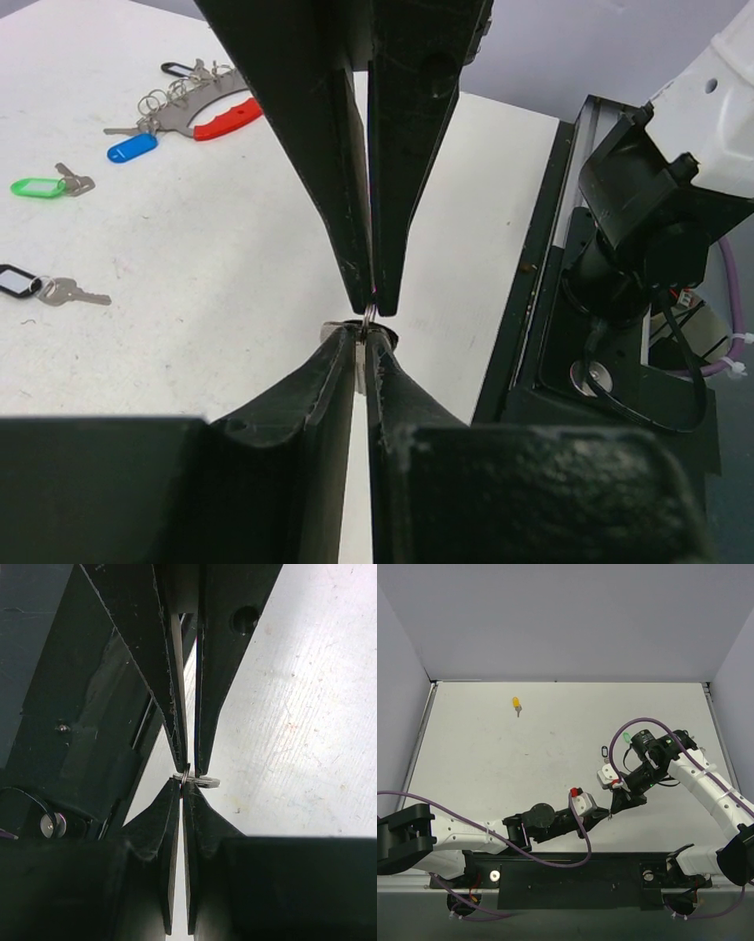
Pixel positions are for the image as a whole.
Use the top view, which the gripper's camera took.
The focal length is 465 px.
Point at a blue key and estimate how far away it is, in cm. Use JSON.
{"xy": [134, 149], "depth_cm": 44.9}
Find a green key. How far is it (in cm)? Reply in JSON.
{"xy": [41, 186], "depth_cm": 41.0}
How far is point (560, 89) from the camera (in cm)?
55.6
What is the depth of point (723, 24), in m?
0.455
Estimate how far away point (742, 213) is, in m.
0.255
